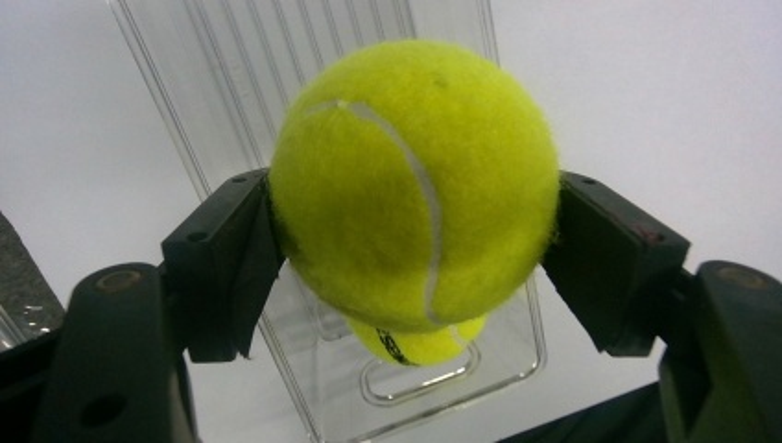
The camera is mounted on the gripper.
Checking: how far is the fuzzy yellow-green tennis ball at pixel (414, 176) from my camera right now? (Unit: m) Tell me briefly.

It's about 0.079 m away.

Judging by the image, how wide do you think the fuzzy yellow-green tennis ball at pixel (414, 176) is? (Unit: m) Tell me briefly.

roughly 0.067 m

